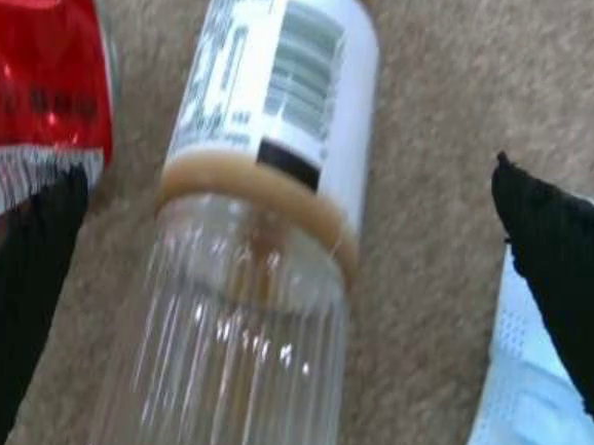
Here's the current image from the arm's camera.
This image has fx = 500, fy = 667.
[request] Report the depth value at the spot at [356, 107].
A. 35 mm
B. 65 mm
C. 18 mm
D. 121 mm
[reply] D
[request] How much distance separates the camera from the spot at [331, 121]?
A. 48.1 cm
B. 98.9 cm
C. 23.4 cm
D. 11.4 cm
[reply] D
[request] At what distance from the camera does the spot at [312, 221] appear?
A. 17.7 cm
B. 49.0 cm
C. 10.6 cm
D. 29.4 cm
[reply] C
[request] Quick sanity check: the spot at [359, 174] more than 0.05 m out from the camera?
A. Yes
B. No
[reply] A
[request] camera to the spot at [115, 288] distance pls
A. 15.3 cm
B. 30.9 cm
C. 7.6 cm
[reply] A
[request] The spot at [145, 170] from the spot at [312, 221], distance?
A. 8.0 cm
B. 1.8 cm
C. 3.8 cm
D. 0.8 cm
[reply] A
